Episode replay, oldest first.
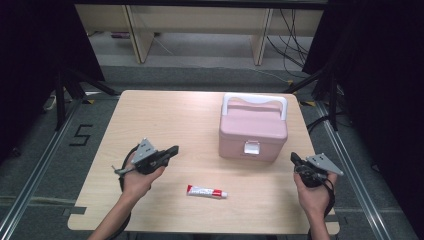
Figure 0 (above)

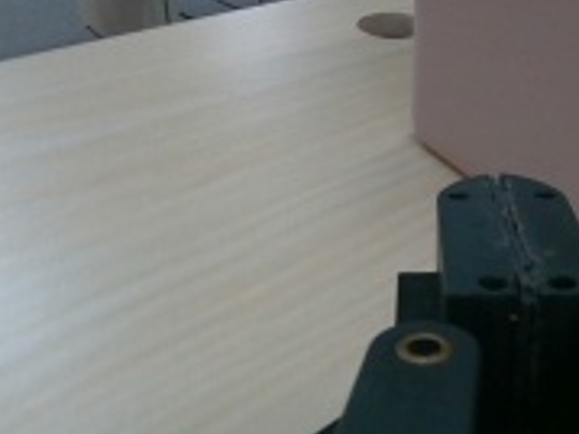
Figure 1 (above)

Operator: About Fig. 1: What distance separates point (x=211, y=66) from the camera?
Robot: 43.3cm.
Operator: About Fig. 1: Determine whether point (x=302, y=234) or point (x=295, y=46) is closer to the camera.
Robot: Point (x=302, y=234).
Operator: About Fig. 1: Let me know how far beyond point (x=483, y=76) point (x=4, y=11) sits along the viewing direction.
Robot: 192.4cm.
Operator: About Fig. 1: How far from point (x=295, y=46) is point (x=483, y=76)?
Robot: 18.6cm.
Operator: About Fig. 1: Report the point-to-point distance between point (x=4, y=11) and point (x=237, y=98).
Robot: 205.0cm.
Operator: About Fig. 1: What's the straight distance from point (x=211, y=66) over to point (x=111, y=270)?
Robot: 18.5cm.
